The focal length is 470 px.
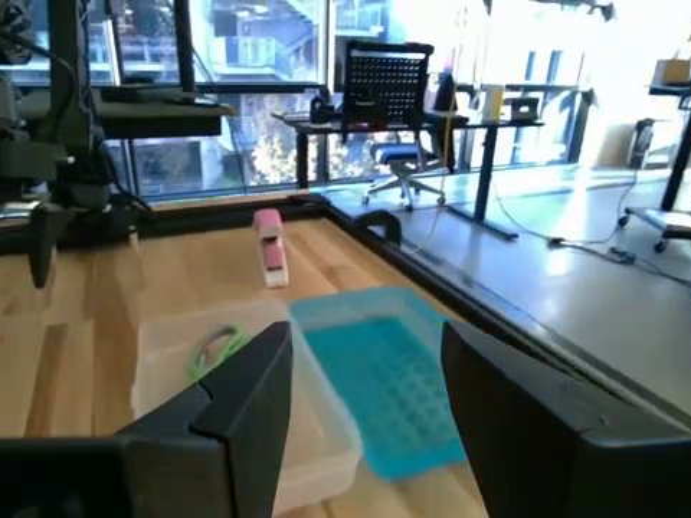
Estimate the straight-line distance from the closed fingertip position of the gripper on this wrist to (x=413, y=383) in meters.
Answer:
0.307

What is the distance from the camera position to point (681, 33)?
154.26 inches

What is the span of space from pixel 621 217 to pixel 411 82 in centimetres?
210.2

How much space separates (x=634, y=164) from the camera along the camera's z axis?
14.899ft

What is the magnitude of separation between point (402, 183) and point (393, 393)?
344.9 centimetres

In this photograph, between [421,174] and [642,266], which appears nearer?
[642,266]

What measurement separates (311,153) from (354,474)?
3.443 meters

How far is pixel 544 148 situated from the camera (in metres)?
4.531

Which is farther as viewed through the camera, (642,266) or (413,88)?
(642,266)

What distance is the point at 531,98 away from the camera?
2.909m

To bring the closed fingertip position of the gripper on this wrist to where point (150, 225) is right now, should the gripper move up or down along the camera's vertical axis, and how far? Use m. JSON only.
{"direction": "up", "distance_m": 0.070}

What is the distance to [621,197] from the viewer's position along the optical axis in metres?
4.163

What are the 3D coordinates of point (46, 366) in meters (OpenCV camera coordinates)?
(-0.262, 0.094, 0.399)

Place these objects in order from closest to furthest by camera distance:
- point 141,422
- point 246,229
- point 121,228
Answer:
point 141,422 → point 121,228 → point 246,229

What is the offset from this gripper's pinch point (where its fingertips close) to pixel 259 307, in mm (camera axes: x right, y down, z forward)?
(-88, 26, 332)

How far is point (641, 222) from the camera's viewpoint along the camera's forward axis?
11.805 ft

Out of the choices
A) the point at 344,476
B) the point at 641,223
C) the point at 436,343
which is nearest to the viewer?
the point at 344,476

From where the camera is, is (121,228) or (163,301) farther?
(121,228)

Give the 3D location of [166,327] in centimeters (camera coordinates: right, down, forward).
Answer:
(-16.4, 6.2, 42.3)

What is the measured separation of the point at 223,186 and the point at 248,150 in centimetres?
32.8

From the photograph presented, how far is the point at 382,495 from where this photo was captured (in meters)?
0.298

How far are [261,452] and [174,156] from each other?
3577 millimetres

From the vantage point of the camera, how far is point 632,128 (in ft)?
14.547

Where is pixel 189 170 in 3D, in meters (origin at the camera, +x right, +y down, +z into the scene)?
(-1.151, -0.651, 3.419)

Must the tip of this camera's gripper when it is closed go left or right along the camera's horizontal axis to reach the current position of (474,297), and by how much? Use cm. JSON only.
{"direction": "right", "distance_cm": 13.4}

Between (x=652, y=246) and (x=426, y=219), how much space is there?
59.10 inches

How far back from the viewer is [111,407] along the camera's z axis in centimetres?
35.6
